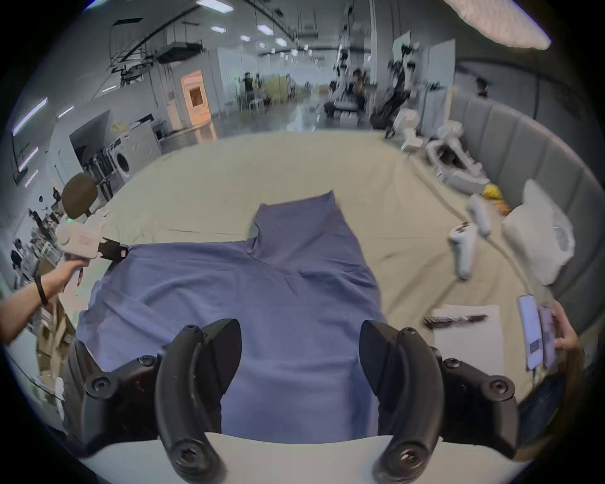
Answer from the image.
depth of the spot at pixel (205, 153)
That's 71.2 centimetres.
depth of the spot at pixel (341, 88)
That's 264.6 centimetres.
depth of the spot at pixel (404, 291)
That's 23.6 centimetres.
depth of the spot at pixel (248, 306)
That's 23.7 centimetres.
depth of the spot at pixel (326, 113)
That's 311.0 centimetres.
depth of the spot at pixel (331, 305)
That's 23.1 centimetres.
